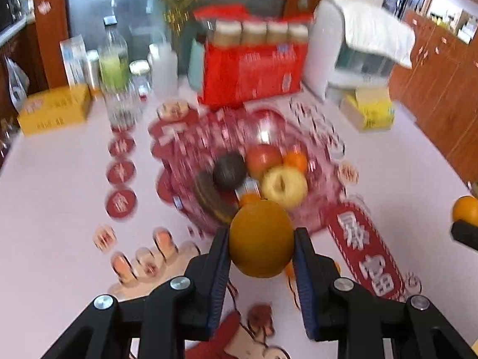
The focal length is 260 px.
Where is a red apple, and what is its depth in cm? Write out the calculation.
Position in the image: (262, 158)
Edge pixels: (246, 166), (281, 153)
Apparent size = sqrt((281 - 246)**2 + (166 - 153)**2) = 37 px
Real size ~ 6.1 cm
Depth = focal length * real size / apparent size = 260 * 6.1 / 37 = 42.9 cm
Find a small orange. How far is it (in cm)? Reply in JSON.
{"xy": [466, 209], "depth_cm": 16.0}
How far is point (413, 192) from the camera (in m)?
0.517
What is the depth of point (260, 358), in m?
0.261
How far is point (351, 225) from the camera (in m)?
0.428
